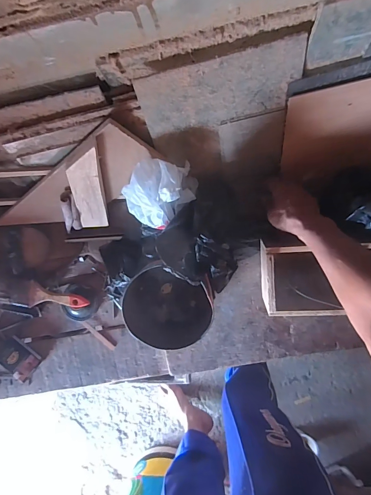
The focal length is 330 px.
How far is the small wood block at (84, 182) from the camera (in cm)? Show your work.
Opposite edges: (91, 147), (107, 226)
Physical span: about 14.3 cm
Apparent span = sqrt((107 - 91)^2 + (226 - 147)^2) = 81 px
Distance = focal length * physical span / apparent span = 330 * 14.3 / 81 = 58.3 cm
